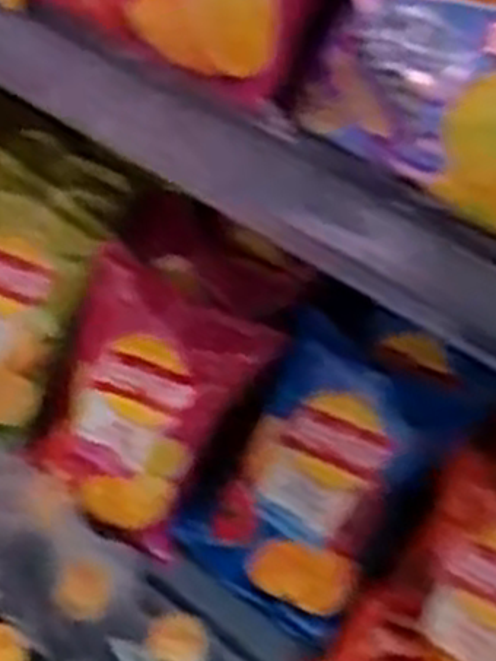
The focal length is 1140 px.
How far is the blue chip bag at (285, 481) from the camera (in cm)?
77.4
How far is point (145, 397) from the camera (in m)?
0.75
